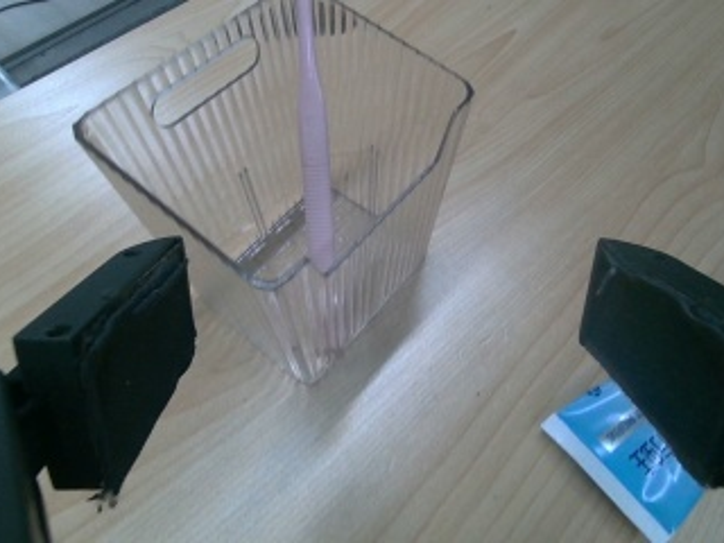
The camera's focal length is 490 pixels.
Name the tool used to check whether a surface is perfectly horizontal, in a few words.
A spirit level
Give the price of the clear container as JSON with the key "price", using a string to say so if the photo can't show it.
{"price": "can't tell from the photo"}
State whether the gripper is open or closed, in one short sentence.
The gripper is open.
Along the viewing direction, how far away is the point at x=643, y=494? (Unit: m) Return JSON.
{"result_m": 0.193}
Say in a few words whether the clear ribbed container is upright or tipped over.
Standing upright
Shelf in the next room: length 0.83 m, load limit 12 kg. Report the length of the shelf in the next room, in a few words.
0.83 m
